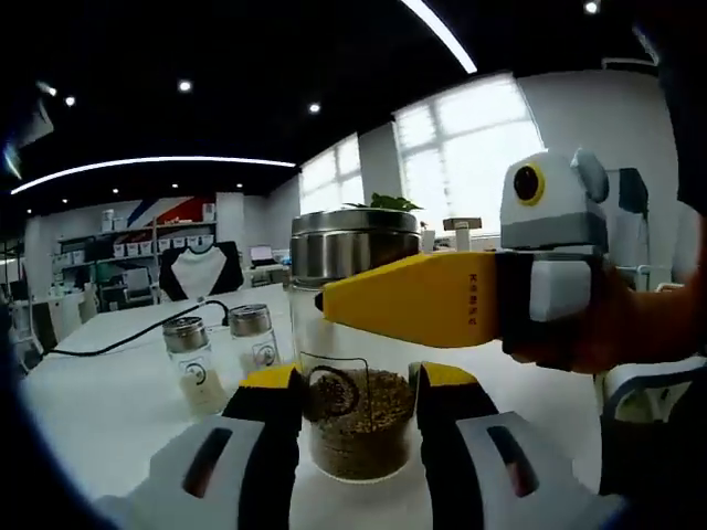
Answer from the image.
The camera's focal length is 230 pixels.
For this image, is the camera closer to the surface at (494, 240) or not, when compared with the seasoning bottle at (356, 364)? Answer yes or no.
No
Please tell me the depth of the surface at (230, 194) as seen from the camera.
455 cm
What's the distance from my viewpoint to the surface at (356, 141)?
315 cm
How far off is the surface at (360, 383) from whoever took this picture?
8 cm
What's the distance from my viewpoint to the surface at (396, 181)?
273 cm
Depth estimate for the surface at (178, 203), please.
377 cm
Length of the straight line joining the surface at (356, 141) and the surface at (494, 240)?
241 cm
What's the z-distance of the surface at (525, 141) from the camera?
159 cm
